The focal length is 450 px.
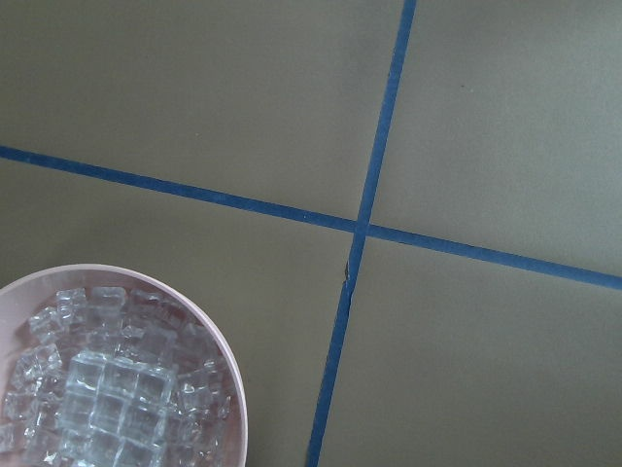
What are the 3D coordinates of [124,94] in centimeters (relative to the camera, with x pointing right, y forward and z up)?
(-16.1, 38.6, 11.8)

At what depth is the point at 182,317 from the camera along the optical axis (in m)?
0.322

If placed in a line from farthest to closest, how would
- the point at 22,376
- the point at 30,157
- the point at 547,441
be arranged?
the point at 30,157
the point at 547,441
the point at 22,376

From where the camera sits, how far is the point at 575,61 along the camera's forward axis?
37.5cm

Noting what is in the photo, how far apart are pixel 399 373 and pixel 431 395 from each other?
31mm

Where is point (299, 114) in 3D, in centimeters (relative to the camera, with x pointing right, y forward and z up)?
(-1.0, 37.9, 9.9)

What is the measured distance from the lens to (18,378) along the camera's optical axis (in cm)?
32.1

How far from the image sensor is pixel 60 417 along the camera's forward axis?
0.313 meters

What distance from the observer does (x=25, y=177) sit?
38.3cm

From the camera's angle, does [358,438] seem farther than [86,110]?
No

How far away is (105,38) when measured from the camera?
39.1 cm

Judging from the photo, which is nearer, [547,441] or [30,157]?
[547,441]

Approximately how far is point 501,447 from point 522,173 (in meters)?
0.219

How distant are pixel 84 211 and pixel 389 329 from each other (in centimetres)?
27.3

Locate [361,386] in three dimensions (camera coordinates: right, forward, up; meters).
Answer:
(0.039, 0.360, -0.124)

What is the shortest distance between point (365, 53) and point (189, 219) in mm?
204

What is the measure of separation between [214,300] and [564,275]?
0.284 m

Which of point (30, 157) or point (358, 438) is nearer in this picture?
point (358, 438)

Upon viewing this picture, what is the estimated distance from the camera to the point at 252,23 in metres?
0.387

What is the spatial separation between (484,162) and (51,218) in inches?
14.38

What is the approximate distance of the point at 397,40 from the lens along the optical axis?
15.01 inches

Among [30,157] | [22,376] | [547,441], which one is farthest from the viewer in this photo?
[30,157]

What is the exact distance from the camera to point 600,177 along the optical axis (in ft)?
1.204
